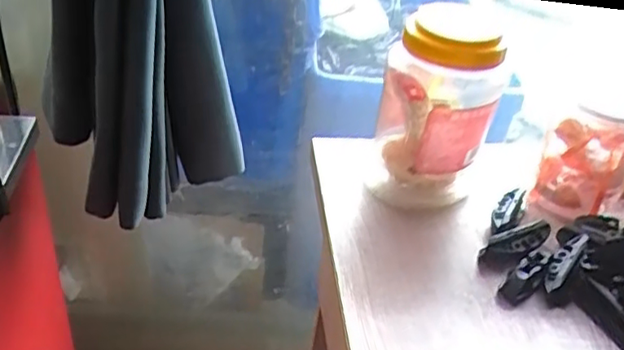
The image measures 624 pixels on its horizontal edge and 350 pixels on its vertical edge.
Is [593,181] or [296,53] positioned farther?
[296,53]

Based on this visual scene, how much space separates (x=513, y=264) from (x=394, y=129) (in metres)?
0.168

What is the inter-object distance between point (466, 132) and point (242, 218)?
0.824 metres

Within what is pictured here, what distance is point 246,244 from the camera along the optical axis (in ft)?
4.240

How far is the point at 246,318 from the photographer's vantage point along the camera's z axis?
4.543 ft

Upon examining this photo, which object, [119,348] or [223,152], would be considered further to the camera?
[119,348]

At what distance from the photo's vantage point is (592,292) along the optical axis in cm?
51.1

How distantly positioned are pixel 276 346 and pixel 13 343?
0.742 meters

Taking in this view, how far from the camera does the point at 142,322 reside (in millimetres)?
1411

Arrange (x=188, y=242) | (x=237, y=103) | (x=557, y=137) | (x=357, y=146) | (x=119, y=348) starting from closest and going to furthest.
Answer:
(x=557, y=137), (x=357, y=146), (x=237, y=103), (x=188, y=242), (x=119, y=348)

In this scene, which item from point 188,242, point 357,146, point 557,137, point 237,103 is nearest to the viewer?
point 557,137

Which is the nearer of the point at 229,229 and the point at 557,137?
the point at 557,137

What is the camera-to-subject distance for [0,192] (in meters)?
0.574

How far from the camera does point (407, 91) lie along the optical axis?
52.8 centimetres

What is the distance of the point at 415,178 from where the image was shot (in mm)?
588

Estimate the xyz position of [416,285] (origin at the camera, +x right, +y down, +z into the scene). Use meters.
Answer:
(0.085, 0.091, 0.521)

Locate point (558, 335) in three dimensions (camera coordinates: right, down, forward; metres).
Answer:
(0.186, 0.123, 0.489)

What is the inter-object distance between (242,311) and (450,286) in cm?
91.7

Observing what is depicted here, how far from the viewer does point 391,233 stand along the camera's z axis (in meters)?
0.574

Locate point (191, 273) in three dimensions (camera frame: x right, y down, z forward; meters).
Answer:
(-0.262, 0.212, 1.339)

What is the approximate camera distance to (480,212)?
608mm

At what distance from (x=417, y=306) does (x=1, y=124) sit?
1.998ft

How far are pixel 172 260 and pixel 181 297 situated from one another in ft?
0.324
